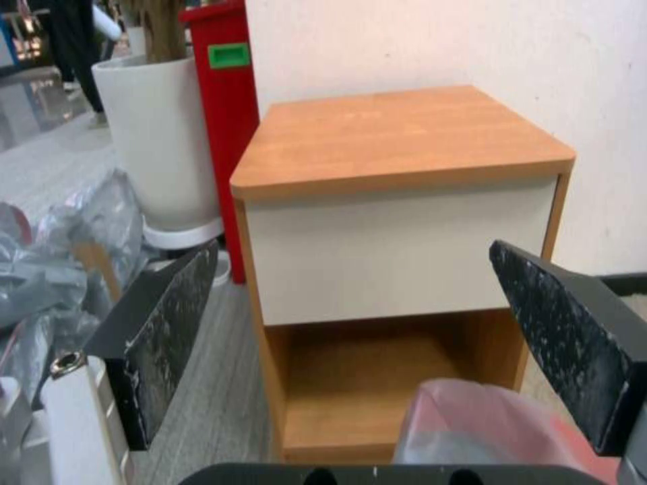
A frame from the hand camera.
From where this photo was taken, how far away is the point at (60,285) (millimetres)?
approx. 636 millimeters

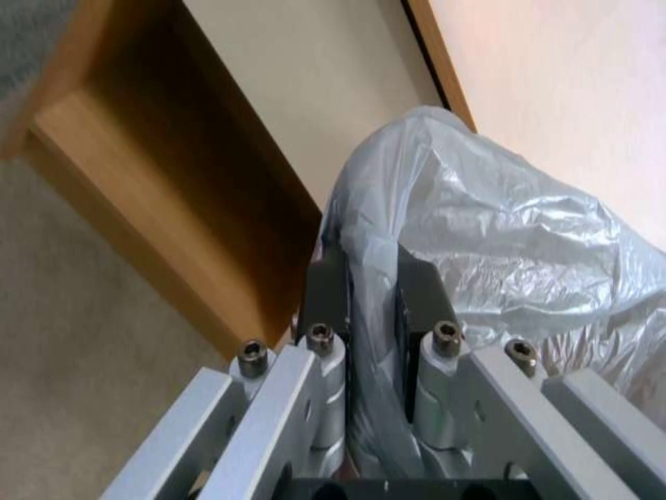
From where this photo was taken, how far away is the bag at (500,237) (millimetres)?
approx. 151 millimeters

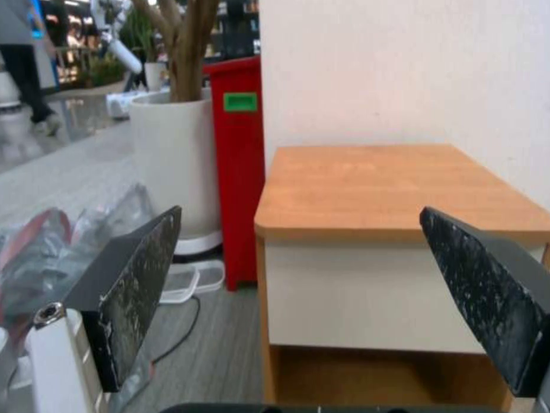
From where this photo was taken, how far away is the table at (397,190) (millimetres)?
approx. 447 millimeters

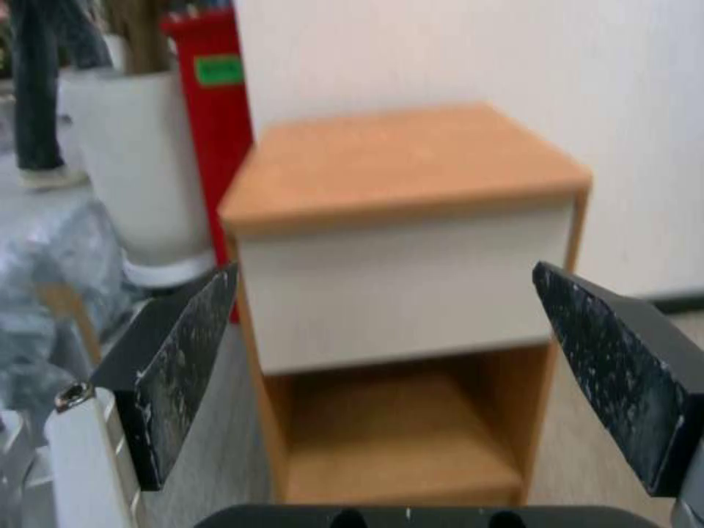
From where this photo was taken, how far away is the table at (403,271) (millimetres)?
approx. 393 millimeters

